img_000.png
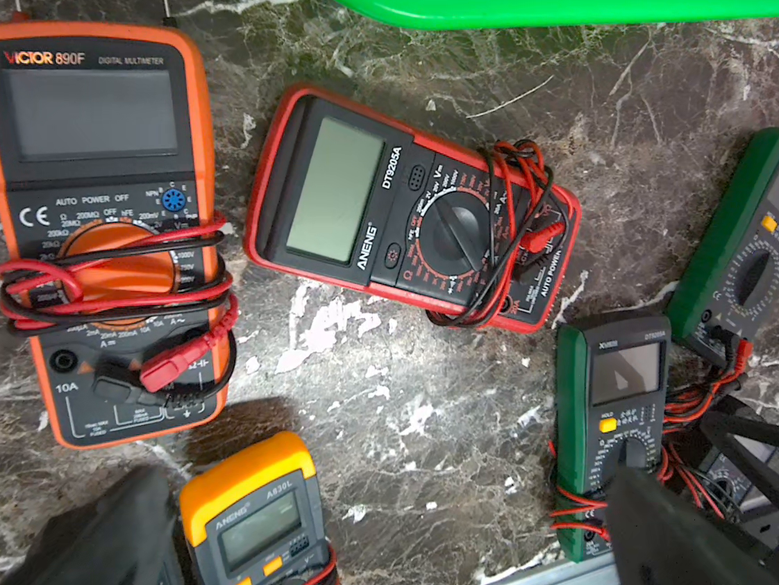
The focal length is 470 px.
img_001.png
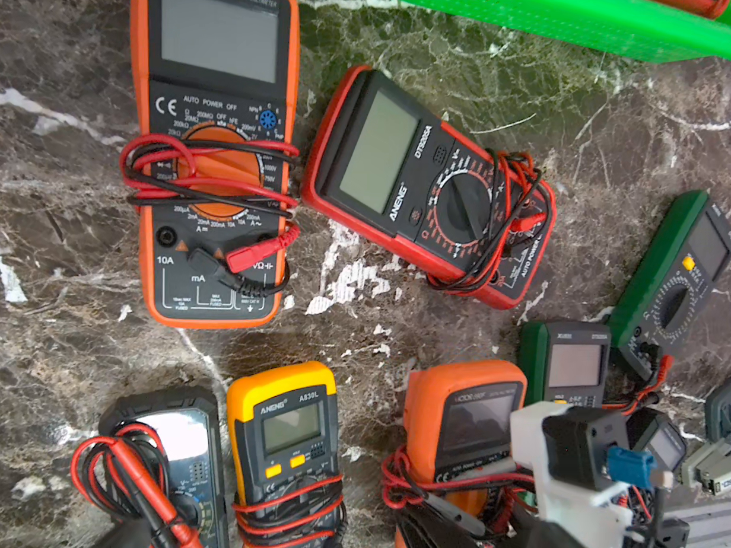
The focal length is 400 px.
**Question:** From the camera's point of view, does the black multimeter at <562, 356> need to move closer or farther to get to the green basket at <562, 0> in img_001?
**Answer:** closer

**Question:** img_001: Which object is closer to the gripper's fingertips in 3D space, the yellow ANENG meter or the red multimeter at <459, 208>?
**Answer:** the yellow ANENG meter

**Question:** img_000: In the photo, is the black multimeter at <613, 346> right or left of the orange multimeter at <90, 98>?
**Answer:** right

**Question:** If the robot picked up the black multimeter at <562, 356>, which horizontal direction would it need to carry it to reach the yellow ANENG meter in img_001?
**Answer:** left

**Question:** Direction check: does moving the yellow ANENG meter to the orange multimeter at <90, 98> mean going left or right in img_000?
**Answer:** left

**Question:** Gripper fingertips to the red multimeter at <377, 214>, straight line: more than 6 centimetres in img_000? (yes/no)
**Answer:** yes

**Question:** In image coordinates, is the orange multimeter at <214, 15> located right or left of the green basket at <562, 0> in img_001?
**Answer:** left

